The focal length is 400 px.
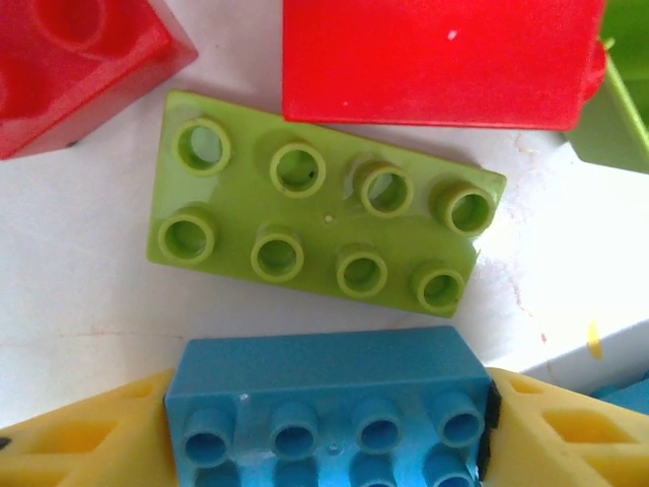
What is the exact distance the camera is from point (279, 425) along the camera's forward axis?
70 mm

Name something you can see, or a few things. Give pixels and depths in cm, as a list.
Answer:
- lime lego [325, 228]: 7.4 cm
- blue lego [325, 380]: 7.6 cm

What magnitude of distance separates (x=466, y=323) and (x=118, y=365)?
0.083m

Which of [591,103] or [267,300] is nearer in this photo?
[591,103]

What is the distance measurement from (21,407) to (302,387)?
70mm

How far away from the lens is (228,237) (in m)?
0.073

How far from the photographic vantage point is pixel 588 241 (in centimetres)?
9.3

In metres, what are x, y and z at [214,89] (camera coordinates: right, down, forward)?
(-0.020, -0.028, 0.073)

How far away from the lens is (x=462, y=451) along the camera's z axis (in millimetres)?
80

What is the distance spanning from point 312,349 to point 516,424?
0.135 ft

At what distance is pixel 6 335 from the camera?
86 millimetres

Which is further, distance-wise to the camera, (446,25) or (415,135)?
(415,135)

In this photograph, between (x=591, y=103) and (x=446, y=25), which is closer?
(x=446, y=25)

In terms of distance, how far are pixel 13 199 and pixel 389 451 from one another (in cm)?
8.9

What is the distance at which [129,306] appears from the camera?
0.284 feet

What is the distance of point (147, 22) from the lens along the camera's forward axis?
54 millimetres

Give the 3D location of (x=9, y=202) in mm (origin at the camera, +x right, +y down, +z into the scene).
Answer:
(-61, -8, 77)

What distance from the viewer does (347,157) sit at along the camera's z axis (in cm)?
7.0
